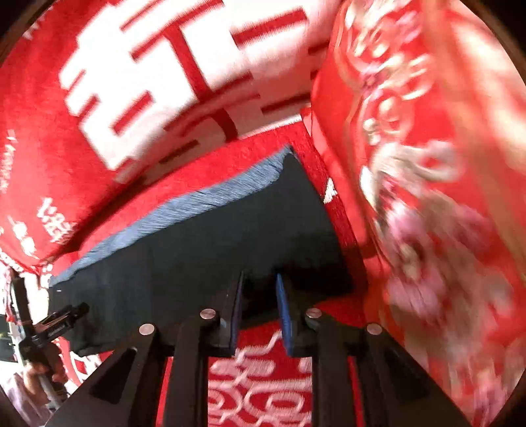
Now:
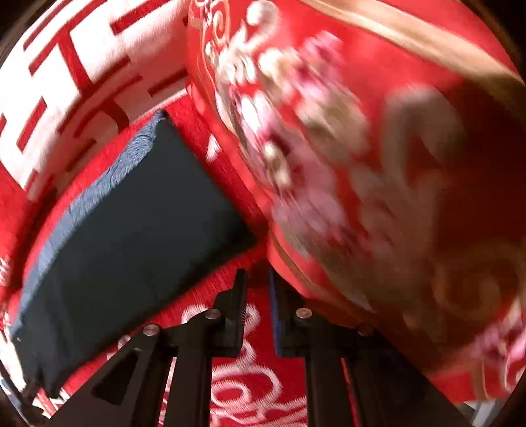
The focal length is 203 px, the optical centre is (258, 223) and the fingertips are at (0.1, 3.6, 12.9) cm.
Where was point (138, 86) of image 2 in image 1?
[253, 103]
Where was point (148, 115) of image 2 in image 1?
[260, 134]
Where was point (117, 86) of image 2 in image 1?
[234, 98]
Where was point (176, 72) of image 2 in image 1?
[292, 96]
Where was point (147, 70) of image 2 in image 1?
[266, 90]
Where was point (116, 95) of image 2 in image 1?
[229, 106]
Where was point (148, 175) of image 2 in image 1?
[265, 198]
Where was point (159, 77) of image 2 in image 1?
[275, 98]
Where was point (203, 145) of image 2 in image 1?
[320, 185]
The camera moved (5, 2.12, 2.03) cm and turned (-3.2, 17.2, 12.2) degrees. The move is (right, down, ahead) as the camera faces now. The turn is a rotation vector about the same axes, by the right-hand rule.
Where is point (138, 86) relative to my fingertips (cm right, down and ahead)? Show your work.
Match in image 1: (253, 103)
Lens distortion: too large to triangulate
Depth ≈ 17.9 cm
Right of the camera ≈ -15.3 cm
Down from the camera ≈ -17.4 cm
From the fingertips = (right, down, depth) − fingertips = (-15.3, -17.4, 17.9) − (0.1, 3.6, 12.9) = (-15.4, -21.0, 5.0) cm
Between the fingers? no
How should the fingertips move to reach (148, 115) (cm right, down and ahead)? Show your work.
Match in image 1: (260, 134)
Lens distortion: too large to triangulate
Depth ≈ 22.3 cm
Right of the camera ≈ -15.4 cm
Down from the camera ≈ -15.1 cm
From the fingertips = (right, down, depth) − fingertips = (-15.4, -15.1, 22.3) − (0.1, 3.6, 12.9) = (-15.5, -18.7, 9.4) cm
Between the fingers? no
